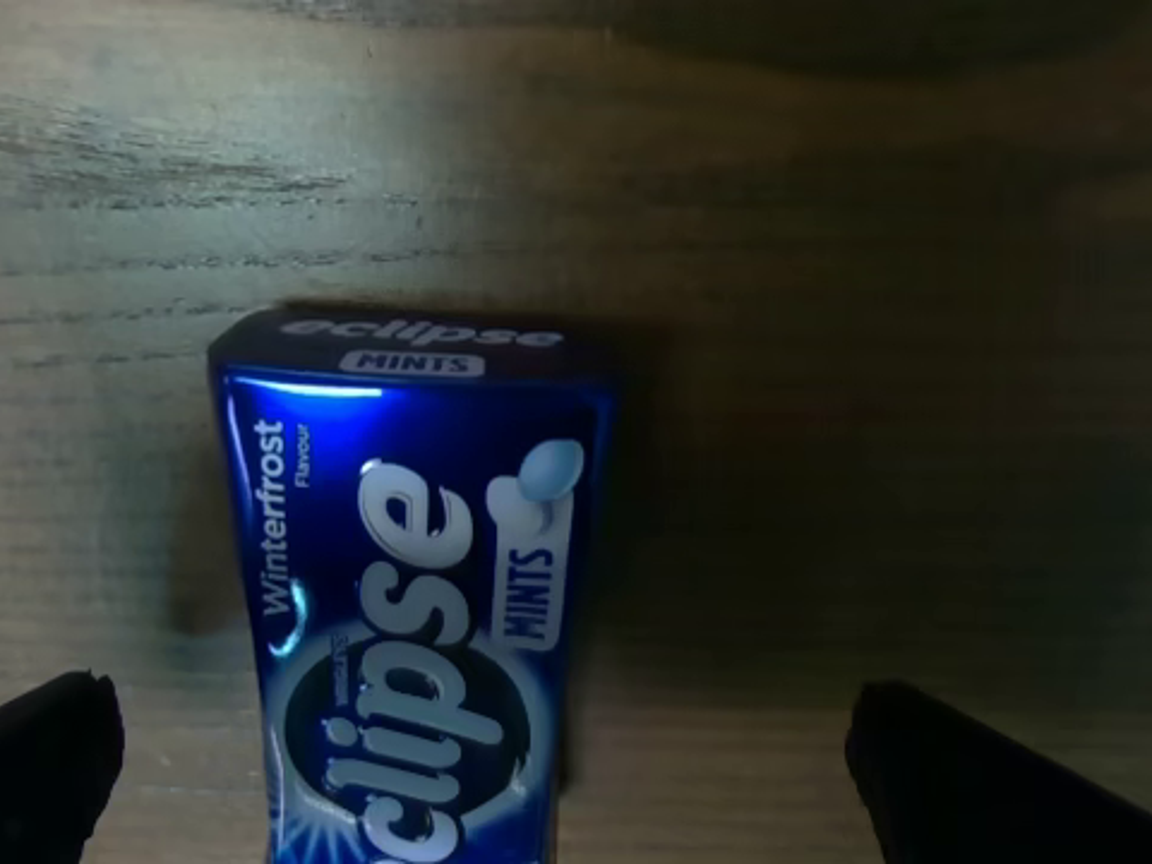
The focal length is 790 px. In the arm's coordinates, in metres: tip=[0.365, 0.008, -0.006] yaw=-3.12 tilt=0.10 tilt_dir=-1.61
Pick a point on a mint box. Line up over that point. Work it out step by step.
Mint box: pixel (414, 627)
Where the gripper would land: (494, 680)
Gap right in the image ≈ -0.009 m
Gap up in the image ≈ 0.018 m
Image right, in the arm's axes = (cos(yaw), sin(yaw)) = (cos(-3.12), sin(-3.12)) = (-1.000, -0.022)
Image up, in the arm's axes = (-sin(yaw), cos(yaw)) = (0.022, -1.000)
Move = gap right · image right + gap up · image up = -0.009 · (-1.000, -0.022) + 0.018 · (0.022, -1.000) = (0.009, -0.018) m
Goal = tip + move = (0.365, 0.008) + (0.009, -0.018) = (0.374, -0.010) m
Distance to move = √(0.009² + (-0.018)²) = 0.02012 m
Lined up before moving (within 0.02 m)? 0.02012 ≥ 0.02, so no
